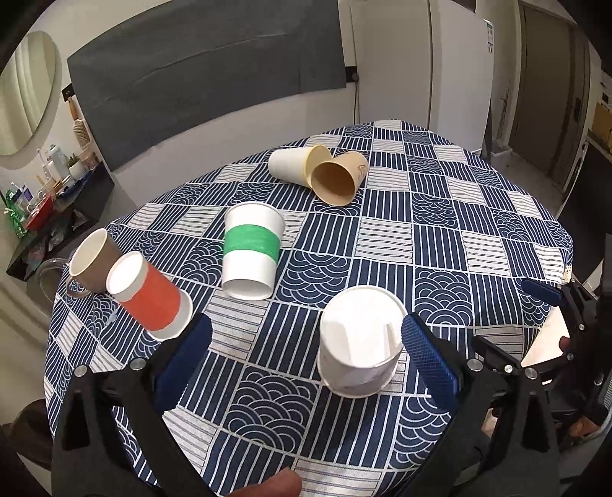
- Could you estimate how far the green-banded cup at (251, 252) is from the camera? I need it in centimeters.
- 22.4 cm
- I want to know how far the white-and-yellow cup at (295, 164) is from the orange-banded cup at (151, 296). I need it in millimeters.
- 265 mm
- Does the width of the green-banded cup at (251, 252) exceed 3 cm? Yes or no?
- yes
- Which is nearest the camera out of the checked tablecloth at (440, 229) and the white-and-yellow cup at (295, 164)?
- the checked tablecloth
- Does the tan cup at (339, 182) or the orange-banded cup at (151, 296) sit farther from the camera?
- the tan cup
